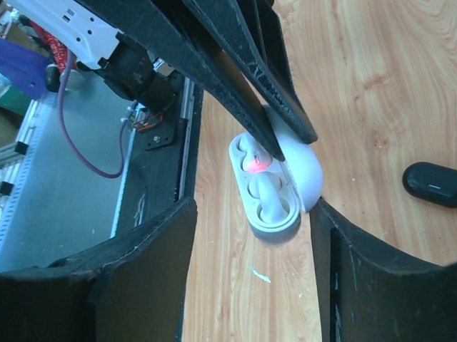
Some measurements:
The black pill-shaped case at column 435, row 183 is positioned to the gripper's right.
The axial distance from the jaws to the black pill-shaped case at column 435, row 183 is 10.2 centimeters.
